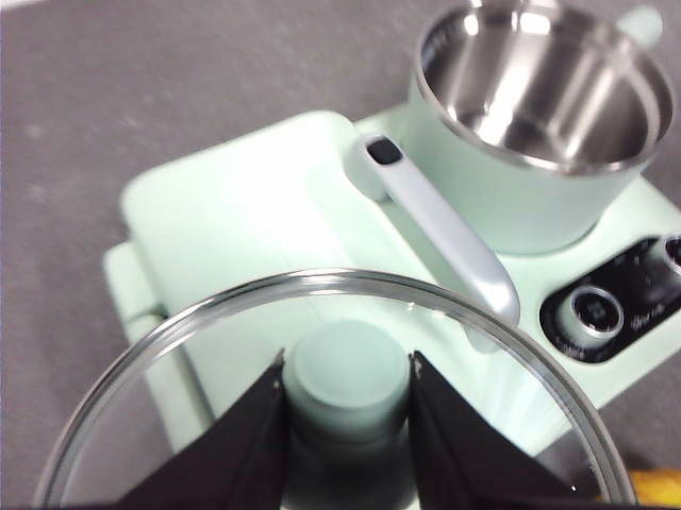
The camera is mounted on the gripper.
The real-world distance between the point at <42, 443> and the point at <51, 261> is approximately 13.5 centimetres.
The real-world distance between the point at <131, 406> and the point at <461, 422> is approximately 10.8 centimetres.
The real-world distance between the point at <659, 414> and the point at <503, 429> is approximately 24.4 centimetres.
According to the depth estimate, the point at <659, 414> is 33.6 centimetres from the camera.
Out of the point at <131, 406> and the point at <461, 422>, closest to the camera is the point at <461, 422>.
